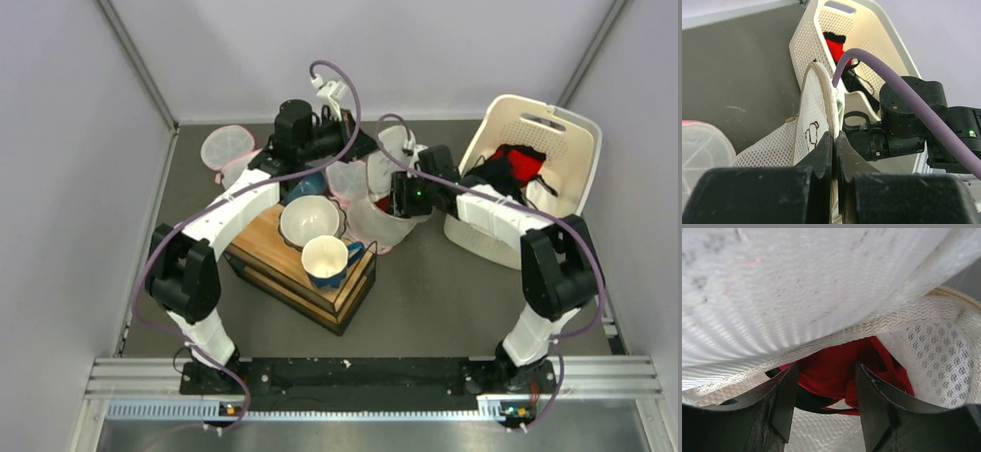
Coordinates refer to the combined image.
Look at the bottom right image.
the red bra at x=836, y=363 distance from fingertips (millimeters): 9
